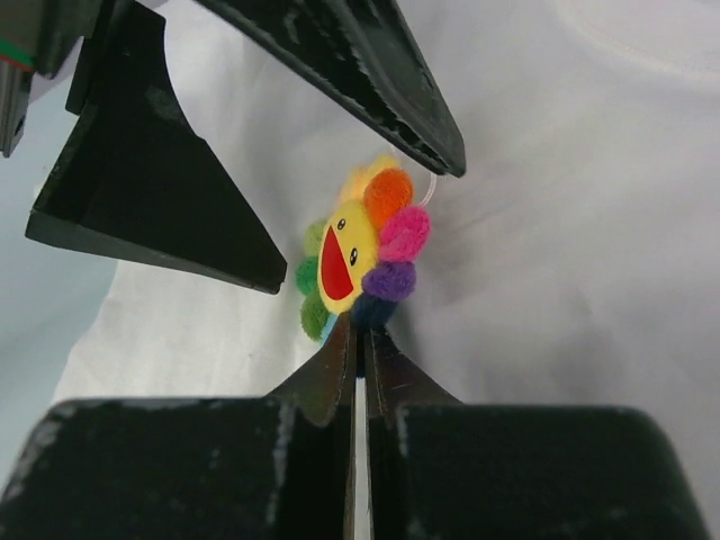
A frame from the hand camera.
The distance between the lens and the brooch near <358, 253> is 13.7 cm.
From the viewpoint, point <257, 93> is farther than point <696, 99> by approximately 8.2 cm.
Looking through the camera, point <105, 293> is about 21.7 cm away.
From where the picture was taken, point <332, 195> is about 18.3 cm away.
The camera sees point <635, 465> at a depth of 3.1 cm.
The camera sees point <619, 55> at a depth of 15.6 cm.
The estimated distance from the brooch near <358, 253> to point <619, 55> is 12.0 cm.
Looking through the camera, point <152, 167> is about 14.2 cm away.
